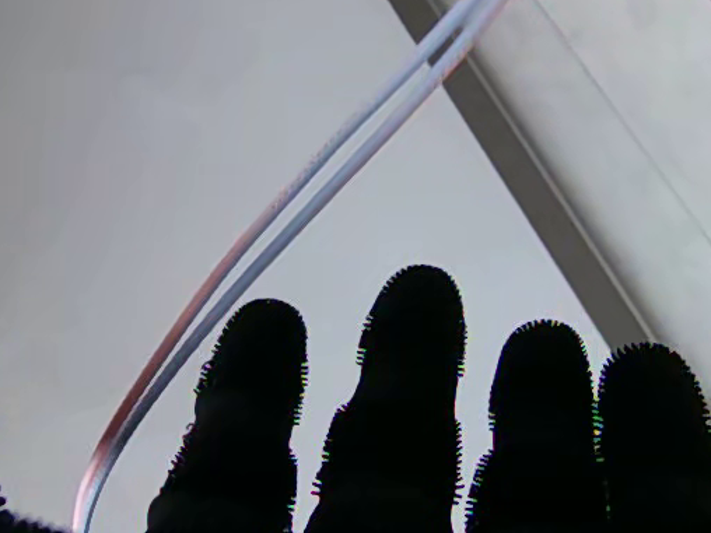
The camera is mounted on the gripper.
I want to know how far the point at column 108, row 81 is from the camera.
roughly 0.703 meters
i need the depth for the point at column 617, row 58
roughly 0.501 meters
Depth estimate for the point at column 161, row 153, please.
roughly 0.660 meters
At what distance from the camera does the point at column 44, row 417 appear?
roughly 0.679 meters
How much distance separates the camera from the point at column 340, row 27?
roughly 0.596 meters
